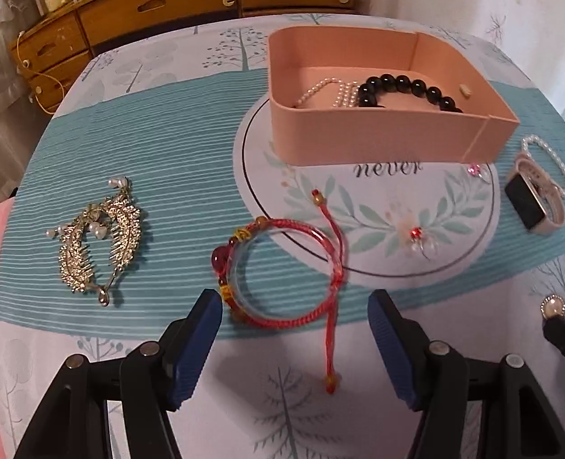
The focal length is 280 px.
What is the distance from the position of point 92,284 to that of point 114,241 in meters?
0.03

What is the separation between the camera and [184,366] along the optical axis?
75 mm

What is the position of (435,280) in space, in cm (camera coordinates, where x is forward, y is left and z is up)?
(13.7, -8.5, -2.9)

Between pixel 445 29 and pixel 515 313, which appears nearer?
pixel 515 313

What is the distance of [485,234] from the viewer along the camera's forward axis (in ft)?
0.49

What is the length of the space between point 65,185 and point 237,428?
0.22m

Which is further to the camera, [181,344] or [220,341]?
[220,341]

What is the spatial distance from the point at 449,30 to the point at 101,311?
581 mm

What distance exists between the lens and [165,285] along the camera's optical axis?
0.466 ft

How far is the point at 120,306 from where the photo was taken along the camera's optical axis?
0.14 metres

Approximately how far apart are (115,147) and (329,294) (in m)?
0.20

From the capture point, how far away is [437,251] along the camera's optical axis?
14.5cm

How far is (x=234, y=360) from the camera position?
0.12m

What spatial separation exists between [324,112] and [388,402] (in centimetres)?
15.3

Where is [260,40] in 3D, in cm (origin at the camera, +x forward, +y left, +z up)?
(26.8, 2.8, 21.8)

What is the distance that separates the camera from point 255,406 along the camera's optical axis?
0.11 meters

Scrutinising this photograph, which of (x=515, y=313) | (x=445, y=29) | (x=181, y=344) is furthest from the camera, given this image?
(x=445, y=29)

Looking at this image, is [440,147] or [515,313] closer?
[515,313]

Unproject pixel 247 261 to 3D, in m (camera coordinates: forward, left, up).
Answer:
(0.147, 0.019, -0.017)

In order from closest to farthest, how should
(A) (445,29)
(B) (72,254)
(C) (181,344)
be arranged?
(C) (181,344) → (B) (72,254) → (A) (445,29)

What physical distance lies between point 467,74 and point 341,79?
11.8 cm

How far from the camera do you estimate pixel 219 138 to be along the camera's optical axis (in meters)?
0.19

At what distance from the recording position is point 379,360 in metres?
0.12
